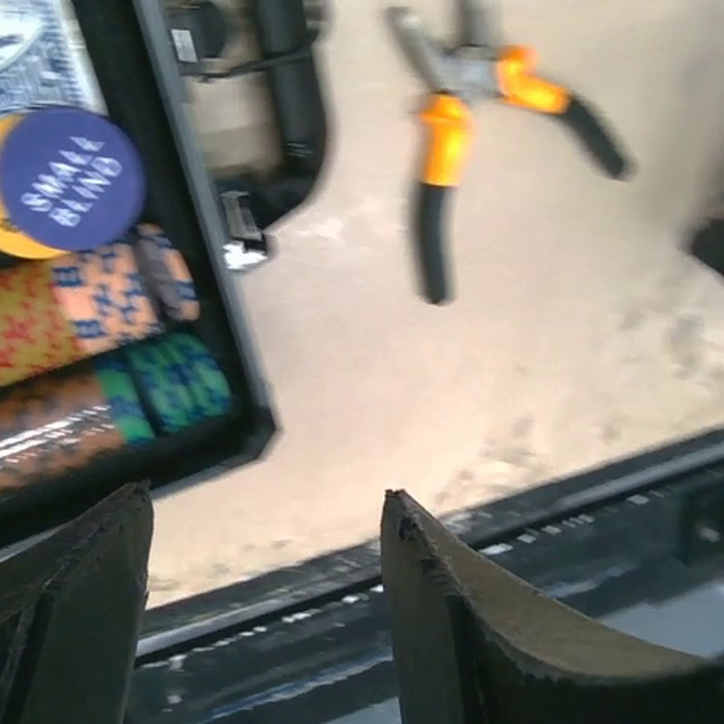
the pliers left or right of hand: Right
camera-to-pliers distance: 0.278 m
